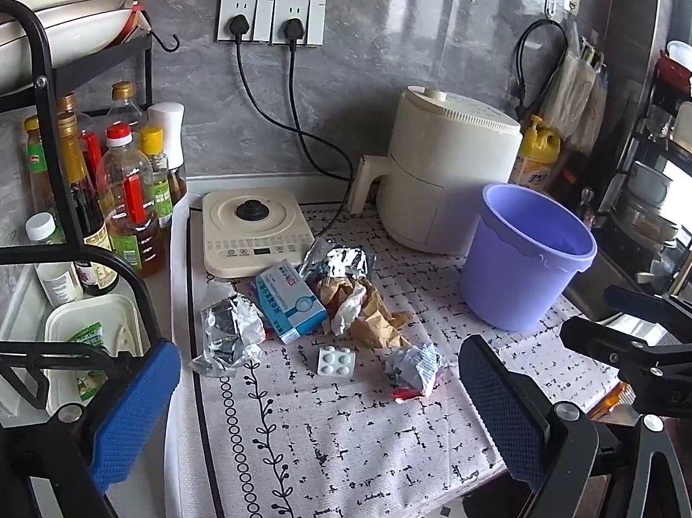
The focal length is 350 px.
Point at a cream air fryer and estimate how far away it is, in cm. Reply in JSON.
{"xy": [453, 145], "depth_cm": 47.9}
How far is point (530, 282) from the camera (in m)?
0.393
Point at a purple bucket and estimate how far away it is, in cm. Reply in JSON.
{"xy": [529, 245], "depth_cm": 36.6}
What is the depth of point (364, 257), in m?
0.508
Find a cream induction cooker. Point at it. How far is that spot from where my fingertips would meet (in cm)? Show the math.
Where the fingertips would meet: pixel (316, 333), depth ≈ 13.1 cm
Cream induction cooker: pixel (253, 228), depth ≈ 55.7 cm
Ahead = object depth - fingertip depth = 55.7 - 13.1 = 42.6 cm
Right of the fingertips ≈ -10.2 cm
Down from the fingertips ≈ -5.7 cm
Distance = √(ahead² + right² + down²) = √(42.6² + (-10.2)² + (-5.7)²) = 44.2 cm
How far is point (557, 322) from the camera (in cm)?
48.3
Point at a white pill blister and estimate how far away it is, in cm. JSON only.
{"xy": [335, 361], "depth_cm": 38.4}
